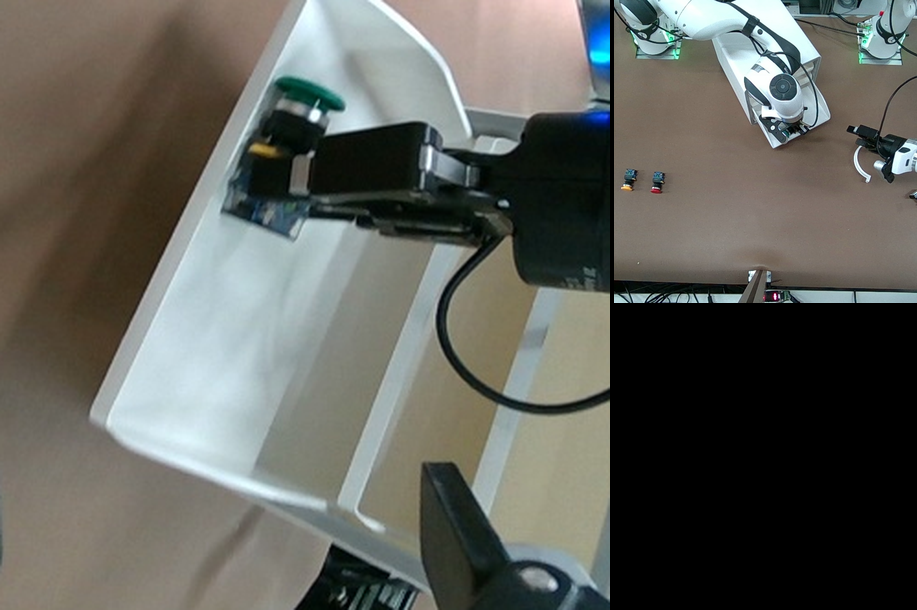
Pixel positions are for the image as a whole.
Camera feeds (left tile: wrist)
Along the gripper's forward direction, how far do the fingertips have left to the button near column 300, row 103? -> roughly 194 mm
What is the current distance between the fingertips and the drawer near column 217, row 351? -> roughly 232 mm
Looking at the gripper, is the button near column 300, row 103 off to its left or its right? -> right
